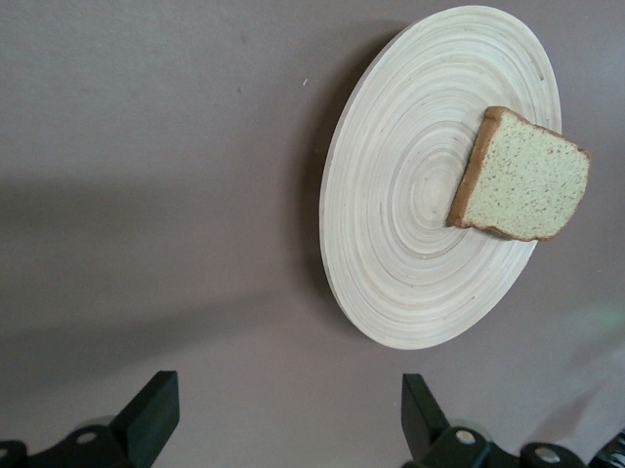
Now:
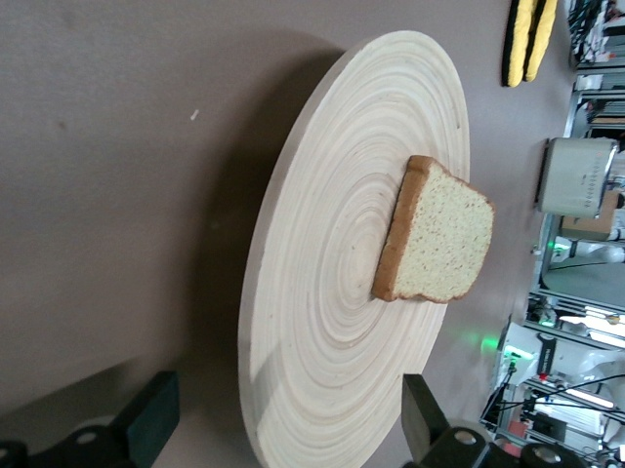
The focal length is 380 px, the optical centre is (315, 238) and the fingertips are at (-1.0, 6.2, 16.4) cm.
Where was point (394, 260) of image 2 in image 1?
[465, 194]
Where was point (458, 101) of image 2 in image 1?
[537, 55]
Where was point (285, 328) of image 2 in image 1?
[359, 221]
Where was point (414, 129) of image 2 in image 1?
[489, 83]
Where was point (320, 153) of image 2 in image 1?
[384, 102]
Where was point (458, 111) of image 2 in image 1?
[539, 64]
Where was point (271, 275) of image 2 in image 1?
[343, 176]
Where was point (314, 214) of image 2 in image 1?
[384, 145]
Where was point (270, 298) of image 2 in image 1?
[342, 191]
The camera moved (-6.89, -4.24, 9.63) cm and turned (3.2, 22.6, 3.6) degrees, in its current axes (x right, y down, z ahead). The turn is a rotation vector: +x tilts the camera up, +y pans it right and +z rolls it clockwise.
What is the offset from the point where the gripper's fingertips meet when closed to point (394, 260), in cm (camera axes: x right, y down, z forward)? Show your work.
Match in image 1: (465, 194)
Lens distortion: small
With the camera's turn undone = (465, 194) rotated by (-3.2, -22.6, -3.6) degrees = (306, 214)
Parallax in x = 306 − 394 = -88 px
Pixels from centre = 306 − 315 = -9 px
Depth = (focal length × move right − pixels from centre × move ahead) ÷ parallax = (380 × (-6.89) − (-9) × 9.63) ÷ (-88) = (-2618.2 − (-86.67)) ÷ (-88) = -2531.53 ÷ (-88) = 28.8 cm
Right of the camera = (x − centre x) × depth ÷ focal length = (394 − 315) × 28.8 ÷ 380 = 6.0 cm
Down from the camera = (y − centre y) × depth ÷ focal length = (260 − 238) × 28.8 ÷ 380 = 1.7 cm
Offset = (right, down, depth) − fingertips = (6.0, 1.7, 28.8) − (-1.0, 6.2, 16.4) = (7.0, -4.5, 12.4) cm
Between the fingers? no
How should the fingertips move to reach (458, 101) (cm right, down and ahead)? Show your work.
Match in image 1: (537, 55)
Lens distortion: small
With the camera's turn undone = (537, 55) rotated by (-3.2, -22.6, -3.6) degrees = (355, 94)
Parallax in x = 355 − 458 = -103 px
Pixels from centre = 355 − 315 = 40 px
Depth = (focal length × move right − pixels from centre × move ahead) ÷ parallax = (380 × (-6.89) − 40 × 9.63) ÷ (-103) = (-2618.2 − 385.2) ÷ (-103) = -3003.4 ÷ (-103) = 29.2 cm
Right of the camera = (x − centre x) × depth ÷ focal length = (458 − 315) × 29.2 ÷ 380 = 11.0 cm
Down from the camera = (y − centre y) × depth ÷ focal length = (101 − 238) × 29.2 ÷ 380 = -10.5 cm
Offset = (right, down, depth) − fingertips = (11.0, -10.5, 29.2) − (-1.0, 6.2, 16.4) = (12.0, -16.7, 12.8) cm
Between the fingers? no
